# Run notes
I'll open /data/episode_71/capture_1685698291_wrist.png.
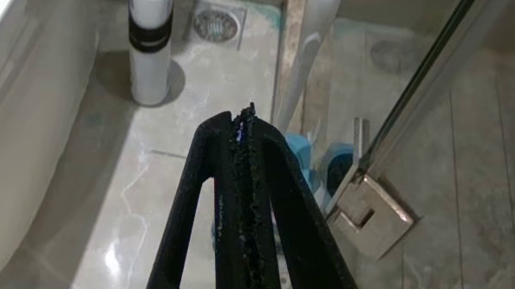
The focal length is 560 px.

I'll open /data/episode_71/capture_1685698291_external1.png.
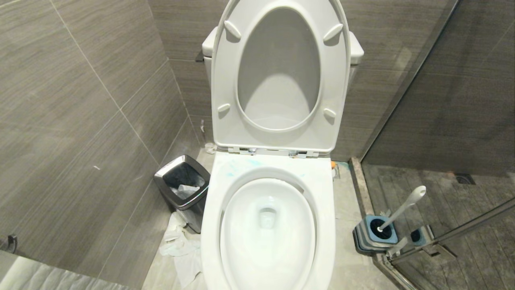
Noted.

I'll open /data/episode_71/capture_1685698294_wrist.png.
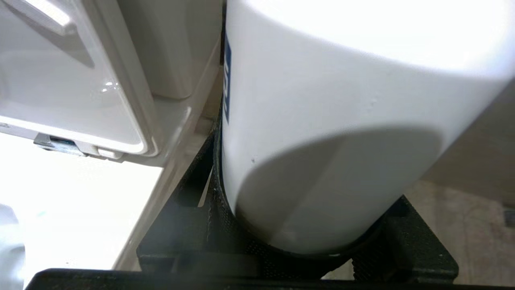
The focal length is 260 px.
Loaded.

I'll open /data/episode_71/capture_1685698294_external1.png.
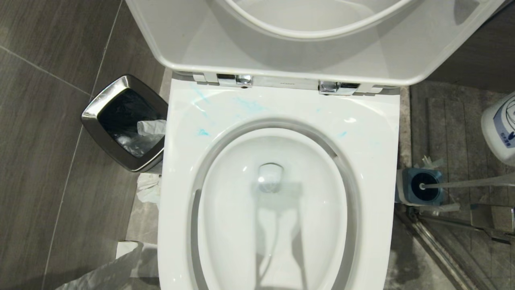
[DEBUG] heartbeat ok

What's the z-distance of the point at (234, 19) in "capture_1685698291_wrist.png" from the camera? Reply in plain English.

101.8 cm.

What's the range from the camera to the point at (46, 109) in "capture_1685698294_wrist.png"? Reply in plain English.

Looks like 25.4 cm.

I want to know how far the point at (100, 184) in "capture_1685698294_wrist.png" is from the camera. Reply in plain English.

29.6 cm from the camera.

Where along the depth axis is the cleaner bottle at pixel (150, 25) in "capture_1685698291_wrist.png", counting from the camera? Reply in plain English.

The depth is 75.2 cm.

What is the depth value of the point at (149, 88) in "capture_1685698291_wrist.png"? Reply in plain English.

85.6 cm, roughly.

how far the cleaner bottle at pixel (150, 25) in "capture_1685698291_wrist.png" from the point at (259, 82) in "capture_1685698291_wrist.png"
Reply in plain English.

About 25.2 cm.

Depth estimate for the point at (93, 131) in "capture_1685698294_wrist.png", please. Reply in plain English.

It's about 26.8 cm away.

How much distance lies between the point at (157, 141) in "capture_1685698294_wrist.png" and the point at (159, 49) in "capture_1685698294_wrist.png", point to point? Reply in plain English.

Around 9.0 cm, point to point.

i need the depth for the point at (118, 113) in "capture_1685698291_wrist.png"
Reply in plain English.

I'd say 87.2 cm.

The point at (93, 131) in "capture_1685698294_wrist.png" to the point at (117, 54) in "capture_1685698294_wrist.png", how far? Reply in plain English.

It comes to 11.7 cm.

